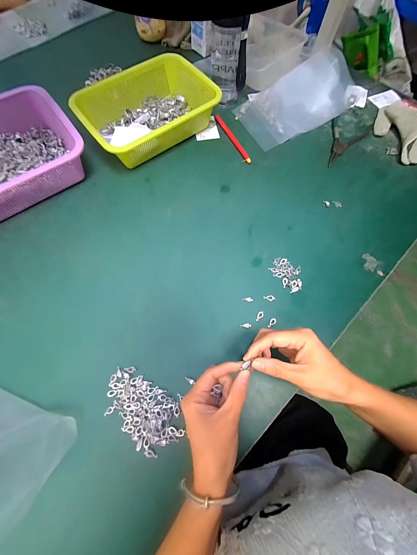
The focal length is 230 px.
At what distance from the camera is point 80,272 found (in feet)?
1.266

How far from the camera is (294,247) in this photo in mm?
418

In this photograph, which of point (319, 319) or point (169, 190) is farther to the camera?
point (169, 190)

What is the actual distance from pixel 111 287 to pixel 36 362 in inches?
6.16

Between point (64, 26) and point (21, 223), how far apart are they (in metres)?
0.663

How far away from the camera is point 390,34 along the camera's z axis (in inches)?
40.78

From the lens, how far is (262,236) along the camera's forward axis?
16.81 inches

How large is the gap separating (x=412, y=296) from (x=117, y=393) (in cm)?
142.8

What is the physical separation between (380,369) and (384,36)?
1534mm

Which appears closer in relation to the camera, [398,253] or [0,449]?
[0,449]

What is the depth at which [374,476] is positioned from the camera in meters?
0.231

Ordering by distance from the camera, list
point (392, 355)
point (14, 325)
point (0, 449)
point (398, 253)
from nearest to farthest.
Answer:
point (0, 449) → point (14, 325) → point (398, 253) → point (392, 355)

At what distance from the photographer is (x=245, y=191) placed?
464mm

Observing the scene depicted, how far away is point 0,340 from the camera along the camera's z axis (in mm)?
363

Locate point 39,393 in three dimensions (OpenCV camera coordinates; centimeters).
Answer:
(-24.6, 16.9, 33.0)

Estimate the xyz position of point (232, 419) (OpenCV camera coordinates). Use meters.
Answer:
(0.025, 0.146, 0.232)

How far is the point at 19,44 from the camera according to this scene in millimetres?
608

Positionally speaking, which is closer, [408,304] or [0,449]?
[0,449]

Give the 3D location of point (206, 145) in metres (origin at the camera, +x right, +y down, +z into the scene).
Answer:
(-0.004, -0.292, 0.502)

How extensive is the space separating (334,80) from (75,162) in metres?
0.607

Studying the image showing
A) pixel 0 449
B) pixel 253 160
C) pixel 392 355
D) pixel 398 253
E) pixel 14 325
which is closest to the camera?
pixel 0 449

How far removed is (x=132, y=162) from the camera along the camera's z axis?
1.510ft

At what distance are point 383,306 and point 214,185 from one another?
3.636 feet
